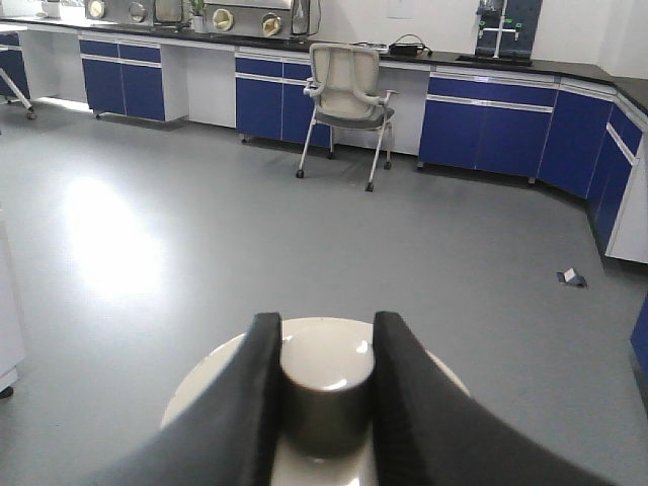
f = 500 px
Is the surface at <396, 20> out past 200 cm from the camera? Yep.
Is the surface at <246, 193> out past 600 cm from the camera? Nope.
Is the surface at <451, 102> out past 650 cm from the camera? Nope.
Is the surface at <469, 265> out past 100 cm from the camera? Yep.
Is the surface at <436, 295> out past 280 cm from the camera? Nope.
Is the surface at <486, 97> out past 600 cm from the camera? Nope.
